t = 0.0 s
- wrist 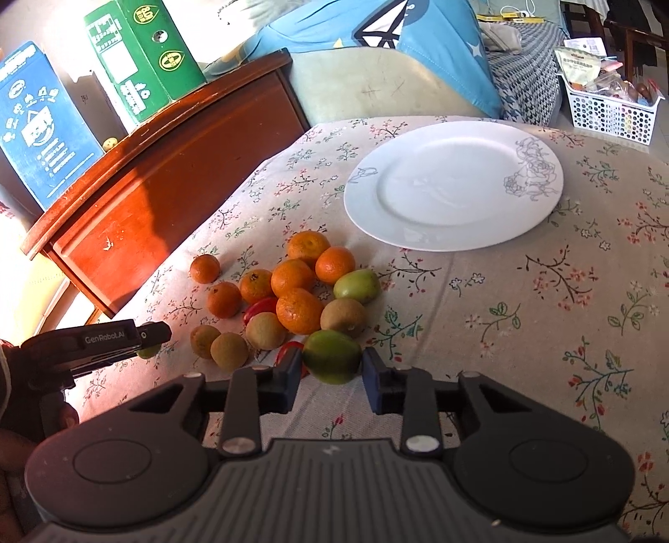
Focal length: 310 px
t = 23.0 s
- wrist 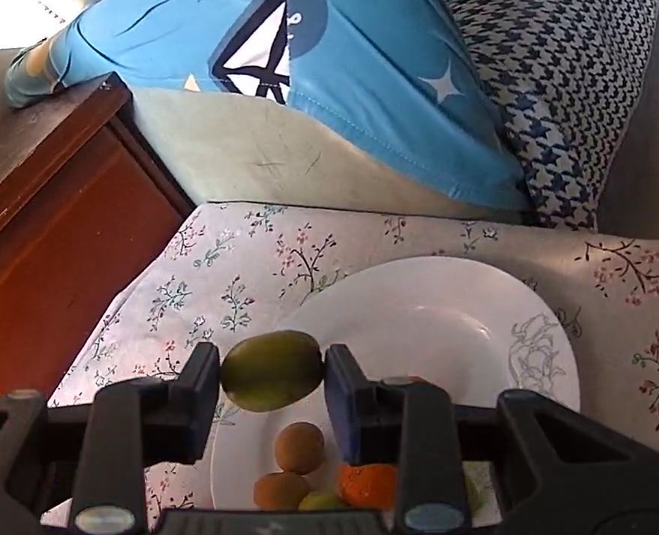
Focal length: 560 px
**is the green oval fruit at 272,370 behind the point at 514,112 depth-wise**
no

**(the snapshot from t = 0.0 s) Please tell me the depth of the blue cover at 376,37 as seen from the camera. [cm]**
It's about 31 cm away.

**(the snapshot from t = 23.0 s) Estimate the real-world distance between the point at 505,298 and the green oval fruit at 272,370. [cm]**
About 19 cm apart.

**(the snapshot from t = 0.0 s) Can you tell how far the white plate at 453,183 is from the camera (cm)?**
Roughly 25 cm.

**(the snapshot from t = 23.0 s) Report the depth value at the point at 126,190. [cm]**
Roughly 50 cm from the viewpoint.

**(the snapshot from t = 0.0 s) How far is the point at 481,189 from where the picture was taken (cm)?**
I'd say 23 cm.

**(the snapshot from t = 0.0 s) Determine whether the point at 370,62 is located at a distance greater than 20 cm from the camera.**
yes

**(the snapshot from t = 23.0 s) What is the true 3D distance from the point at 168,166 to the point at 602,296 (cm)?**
It's about 41 cm.

